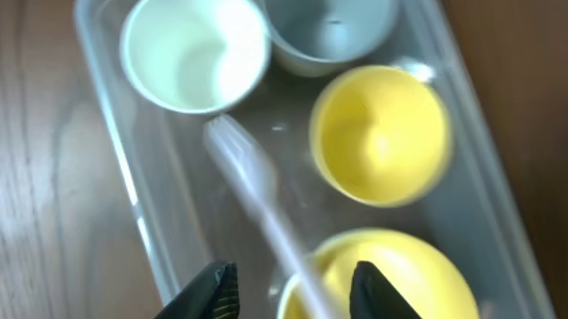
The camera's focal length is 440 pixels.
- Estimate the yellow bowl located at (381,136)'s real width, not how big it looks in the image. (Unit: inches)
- Around 3.1 inches across.
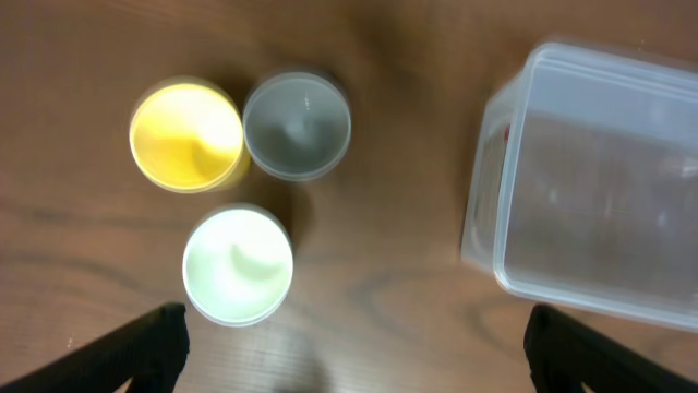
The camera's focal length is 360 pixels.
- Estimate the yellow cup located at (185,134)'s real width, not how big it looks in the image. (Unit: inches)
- Around 3.0 inches across.
